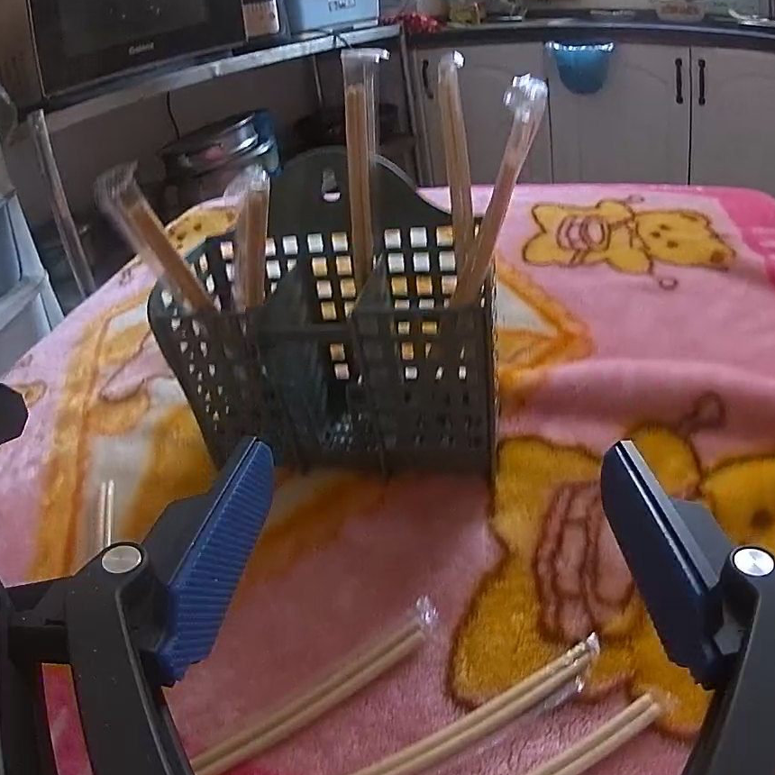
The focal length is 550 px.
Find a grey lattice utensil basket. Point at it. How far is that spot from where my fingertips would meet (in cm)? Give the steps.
Where the fingertips would meet: pixel (441, 461), depth ≈ 12.9 cm
Grey lattice utensil basket: pixel (385, 381), depth ≈ 26.1 cm
Ahead = object depth - fingertip depth = 26.1 - 12.9 = 13.2 cm
Right of the fingertips ≈ -2.6 cm
Down from the fingertips ≈ -0.2 cm
Distance = √(ahead² + right² + down²) = √(13.2² + (-2.6)² + (-0.2)²) = 13.5 cm
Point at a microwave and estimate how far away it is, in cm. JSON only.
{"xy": [74, 19], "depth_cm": 66.2}
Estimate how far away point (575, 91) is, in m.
1.382
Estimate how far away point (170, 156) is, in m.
1.035
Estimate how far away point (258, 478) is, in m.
0.108
